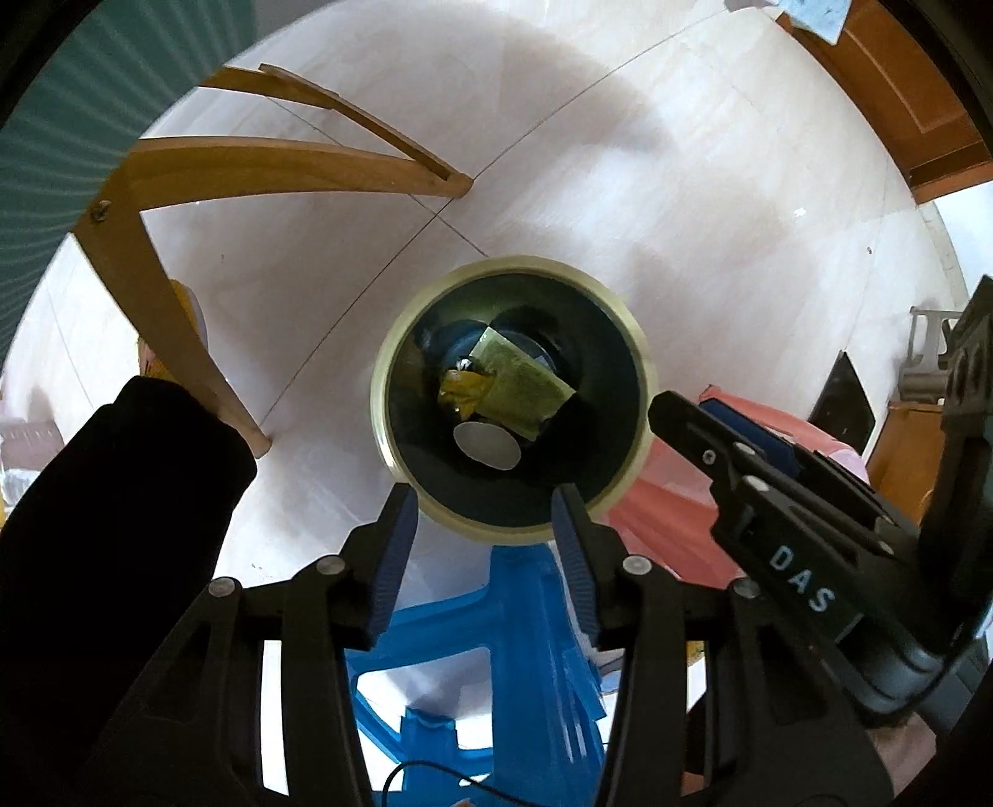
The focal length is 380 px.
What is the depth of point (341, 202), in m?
0.59
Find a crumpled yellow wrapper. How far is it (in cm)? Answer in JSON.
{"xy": [462, 398], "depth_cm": 50.5}
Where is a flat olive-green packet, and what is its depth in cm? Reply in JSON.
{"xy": [528, 380], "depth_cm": 51.4}
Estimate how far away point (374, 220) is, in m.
0.60
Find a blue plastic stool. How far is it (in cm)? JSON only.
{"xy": [470, 632], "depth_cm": 42.3}
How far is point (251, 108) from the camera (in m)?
0.57
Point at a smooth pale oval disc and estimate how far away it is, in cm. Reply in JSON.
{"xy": [488, 444], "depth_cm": 50.8}
